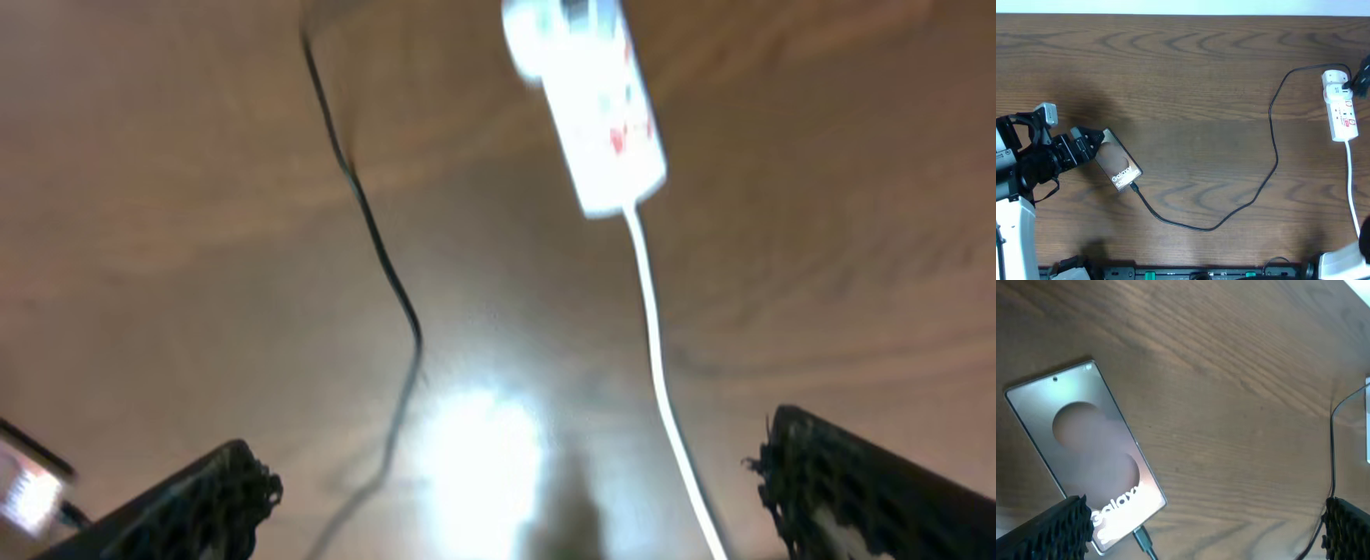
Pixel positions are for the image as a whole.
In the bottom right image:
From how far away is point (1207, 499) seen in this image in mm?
327

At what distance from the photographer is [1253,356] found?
39.6 centimetres

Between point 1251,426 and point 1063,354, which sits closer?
point 1063,354

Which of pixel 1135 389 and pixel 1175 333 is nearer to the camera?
pixel 1135 389

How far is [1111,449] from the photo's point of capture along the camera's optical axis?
0.264 m

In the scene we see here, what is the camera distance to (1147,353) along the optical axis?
0.302 metres

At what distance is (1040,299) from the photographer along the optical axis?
0.819 feet

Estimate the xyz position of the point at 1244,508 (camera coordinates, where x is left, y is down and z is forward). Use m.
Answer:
(-0.082, 0.119, 0.358)

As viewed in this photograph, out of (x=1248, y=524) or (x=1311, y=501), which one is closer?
(x=1248, y=524)

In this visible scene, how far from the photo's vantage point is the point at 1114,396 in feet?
0.912

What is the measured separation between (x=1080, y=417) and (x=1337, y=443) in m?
0.475

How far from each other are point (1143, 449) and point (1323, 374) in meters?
0.402

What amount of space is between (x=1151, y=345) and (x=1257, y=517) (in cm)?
26.7

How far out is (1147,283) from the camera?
12.18 inches

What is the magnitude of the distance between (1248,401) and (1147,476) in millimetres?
185

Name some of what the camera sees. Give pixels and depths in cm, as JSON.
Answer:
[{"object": "connector", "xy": [1142, 538], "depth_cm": 27.6}]

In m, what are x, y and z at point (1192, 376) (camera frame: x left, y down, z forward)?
(-0.013, -0.053, 0.332)

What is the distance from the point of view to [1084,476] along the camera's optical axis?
9.87 inches
